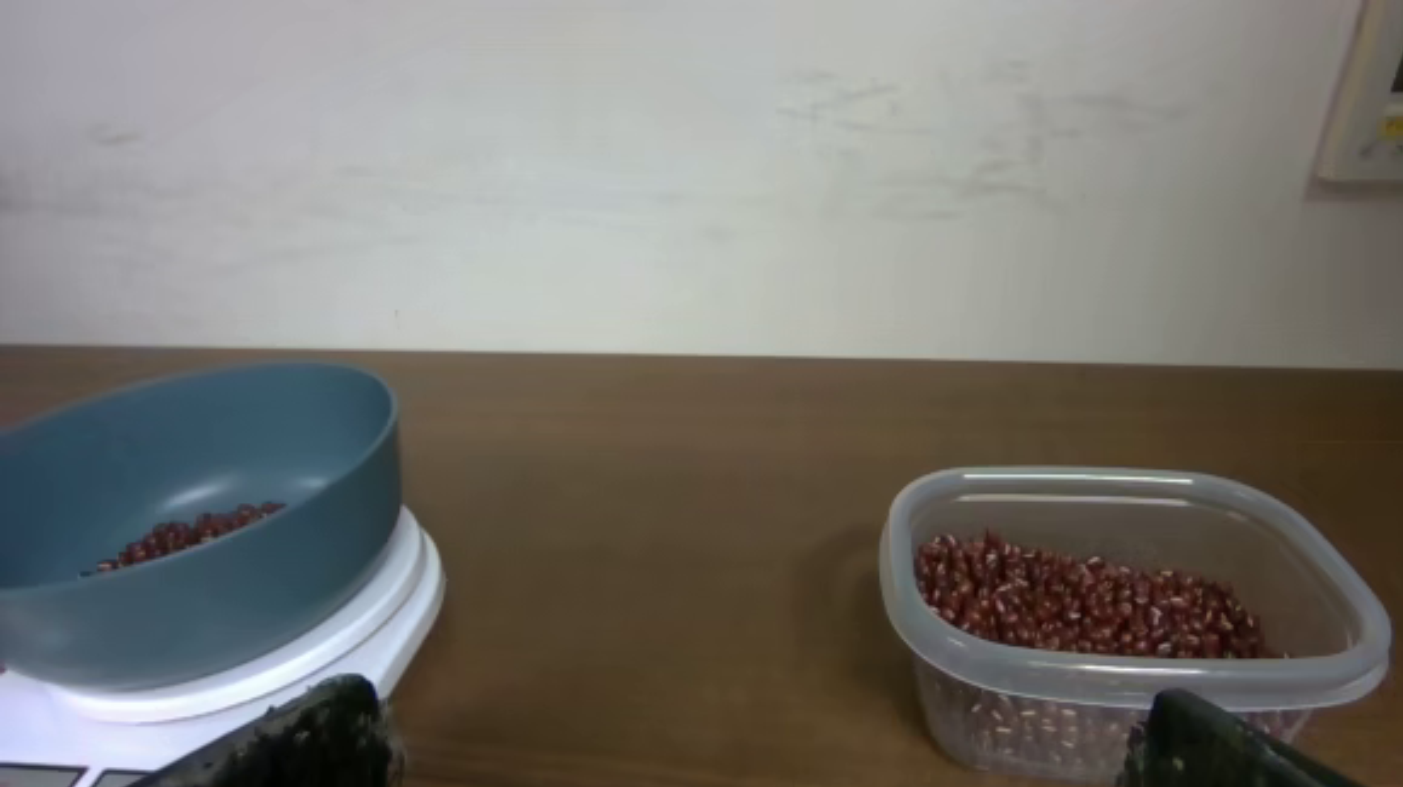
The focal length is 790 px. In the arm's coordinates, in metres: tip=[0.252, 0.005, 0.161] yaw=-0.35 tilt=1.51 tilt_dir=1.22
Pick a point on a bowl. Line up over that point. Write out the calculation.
Bowl: pixel (207, 495)
Spot straight below the gripper: below the picture
Error right in the picture ~ -0.273 m
Error up in the picture ~ 0.245 m
Picture right, in the arm's axes = (cos(yaw), sin(yaw)) = (cos(-0.35), sin(-0.35)) = (0.939, -0.343)
Picture up, in the arm's axes = (-sin(yaw), cos(yaw)) = (0.343, 0.939)
Move = error right * picture right + error up * picture up = -0.273 * (0.939, -0.343) + 0.245 * (0.343, 0.939) = (-0.172, 0.324) m
New position = tip + move = (0.252, 0.005) + (-0.172, 0.324) = (0.080, 0.329) m
Distance to move = sqrt((-0.172)**2 + 0.324**2) = 0.367 m
Lined up already (within 0.02 m)? 0.367 >= 0.02, so no
